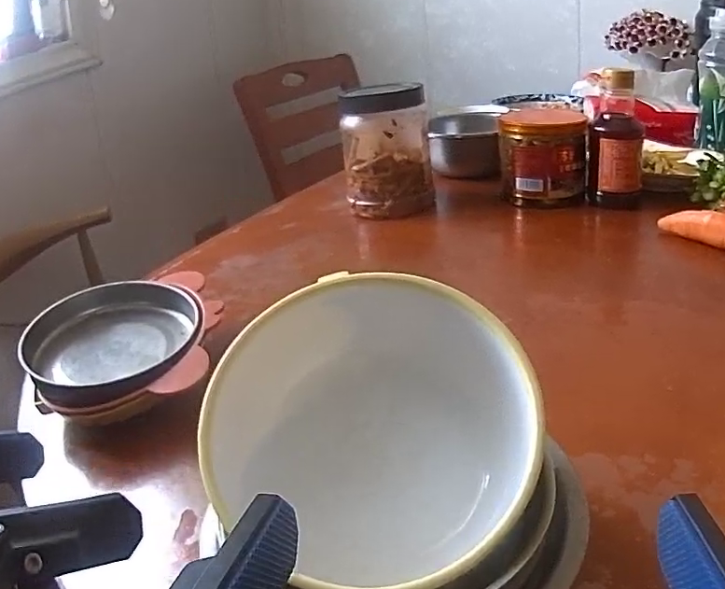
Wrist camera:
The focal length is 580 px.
Straight-line distance, the surface at column 156, row 41 to the surface at column 91, row 167?
=> It comes to 0.344 metres.
distance from camera to the surface at column 350, row 586?
=> 0.165 metres or so.
Is the surface at column 304, row 340 more in the foreground than the surface at column 316, row 11? True or false?
=> True.
